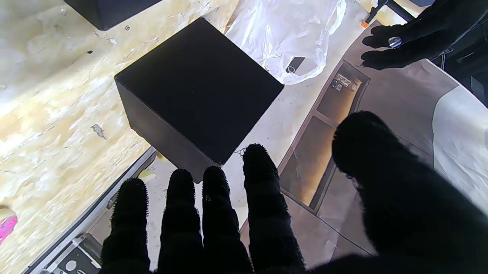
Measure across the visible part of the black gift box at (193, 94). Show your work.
Real span ≈ 14.3 cm
Edge pixels: (145, 54), (244, 138)
Span in the image = √((244 - 145)² + (138 - 54)²) = 130 px
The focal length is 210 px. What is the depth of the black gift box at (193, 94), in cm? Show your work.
Depth = focal length × real span / span in the image = 210 × 14.3 / 130 = 23.1 cm
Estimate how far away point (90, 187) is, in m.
0.377
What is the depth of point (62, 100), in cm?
18.0
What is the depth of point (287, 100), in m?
0.732
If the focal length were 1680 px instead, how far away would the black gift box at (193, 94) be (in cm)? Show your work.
Depth = focal length × real span / span in the image = 1680 × 14.3 / 130 = 184.8 cm
